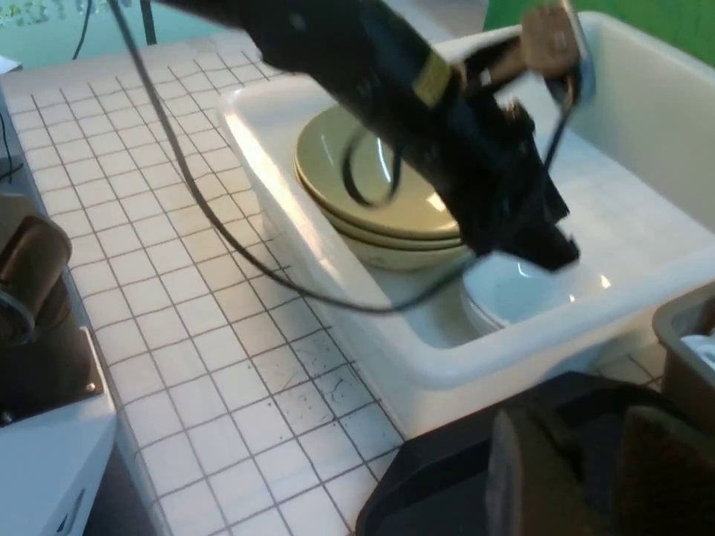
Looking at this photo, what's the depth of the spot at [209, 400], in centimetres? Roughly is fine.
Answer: 58 cm
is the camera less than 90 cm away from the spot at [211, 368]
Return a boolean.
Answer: true
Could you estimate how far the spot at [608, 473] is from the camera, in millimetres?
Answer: 555 mm
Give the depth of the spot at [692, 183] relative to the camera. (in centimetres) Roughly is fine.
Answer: 77 cm
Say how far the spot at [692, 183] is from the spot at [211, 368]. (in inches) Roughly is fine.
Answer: 22 in
